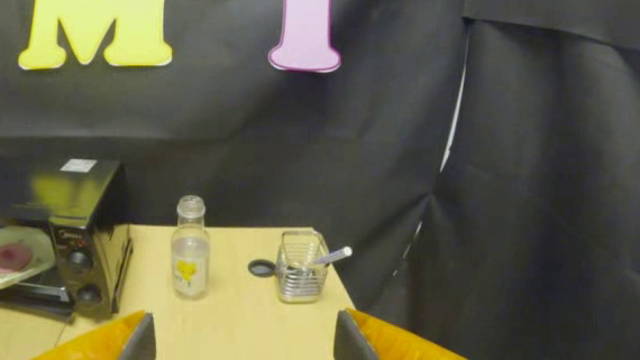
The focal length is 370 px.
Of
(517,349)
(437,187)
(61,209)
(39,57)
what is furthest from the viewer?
(437,187)

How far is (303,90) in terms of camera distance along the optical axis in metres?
0.795

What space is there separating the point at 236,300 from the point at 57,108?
1.947 feet

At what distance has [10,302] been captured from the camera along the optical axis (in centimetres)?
35.7

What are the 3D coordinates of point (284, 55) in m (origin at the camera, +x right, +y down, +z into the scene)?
(-0.067, -0.309, 0.750)

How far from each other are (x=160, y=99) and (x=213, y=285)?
45.3 cm

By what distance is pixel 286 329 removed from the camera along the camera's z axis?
49.6 cm

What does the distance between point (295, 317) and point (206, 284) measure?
0.154m

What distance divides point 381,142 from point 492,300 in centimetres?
52.6

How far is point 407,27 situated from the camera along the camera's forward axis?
813 millimetres

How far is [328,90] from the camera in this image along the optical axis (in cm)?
81.4

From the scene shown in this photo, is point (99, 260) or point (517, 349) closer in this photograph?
point (99, 260)

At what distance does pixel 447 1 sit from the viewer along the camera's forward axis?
2.667ft

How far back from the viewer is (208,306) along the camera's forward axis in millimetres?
507

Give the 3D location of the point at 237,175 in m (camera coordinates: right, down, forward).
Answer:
(-0.189, -0.012, 0.817)

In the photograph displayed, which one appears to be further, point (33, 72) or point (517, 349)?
point (517, 349)

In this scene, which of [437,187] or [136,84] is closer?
[136,84]

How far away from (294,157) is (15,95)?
67.4cm

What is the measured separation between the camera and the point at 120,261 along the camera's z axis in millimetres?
495

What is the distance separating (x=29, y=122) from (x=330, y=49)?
70.9cm

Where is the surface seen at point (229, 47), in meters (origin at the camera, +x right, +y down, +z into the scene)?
(-0.181, -0.324, 0.710)

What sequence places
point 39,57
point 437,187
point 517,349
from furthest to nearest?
1. point 437,187
2. point 517,349
3. point 39,57

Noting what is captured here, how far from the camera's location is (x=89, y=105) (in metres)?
0.645
